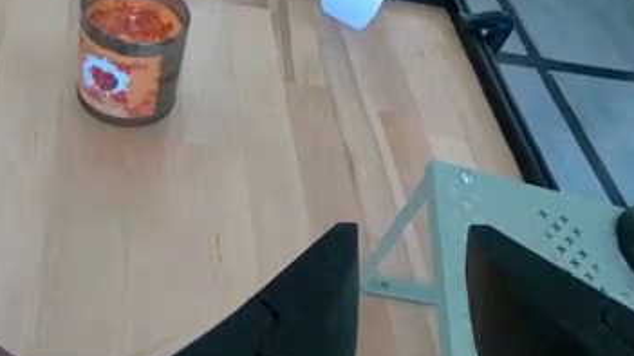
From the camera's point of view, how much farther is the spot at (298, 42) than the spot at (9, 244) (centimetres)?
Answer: 20.8
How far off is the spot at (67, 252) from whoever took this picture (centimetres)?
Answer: 40.1
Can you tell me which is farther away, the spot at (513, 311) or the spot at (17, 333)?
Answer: spot at (17, 333)
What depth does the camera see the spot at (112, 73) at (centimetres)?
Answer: 43.0
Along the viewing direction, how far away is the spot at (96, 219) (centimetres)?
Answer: 42.1
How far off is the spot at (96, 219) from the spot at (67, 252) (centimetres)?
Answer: 3.0
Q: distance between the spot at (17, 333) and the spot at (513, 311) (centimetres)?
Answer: 35.6
